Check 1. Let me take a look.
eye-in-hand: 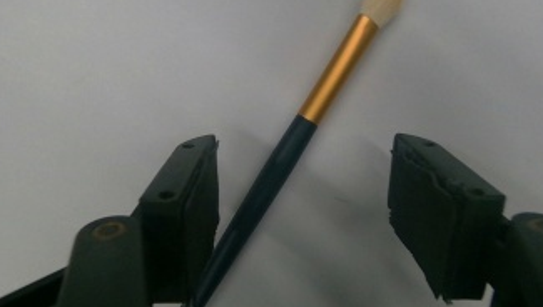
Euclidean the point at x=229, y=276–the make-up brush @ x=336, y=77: 2.8 inches
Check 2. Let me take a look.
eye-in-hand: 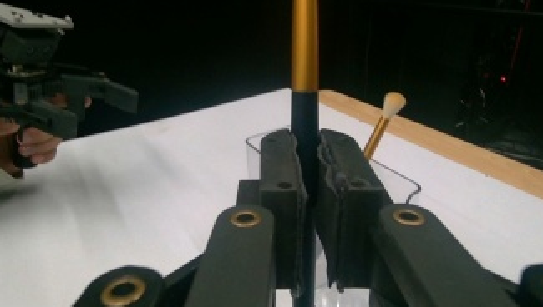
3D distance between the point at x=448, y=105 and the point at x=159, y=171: 59.3 inches
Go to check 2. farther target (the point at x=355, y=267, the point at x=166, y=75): The point at x=166, y=75
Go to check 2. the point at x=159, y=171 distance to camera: 18.0 inches
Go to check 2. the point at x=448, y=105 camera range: 63.5 inches
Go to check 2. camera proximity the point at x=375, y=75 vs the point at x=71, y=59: The point at x=71, y=59
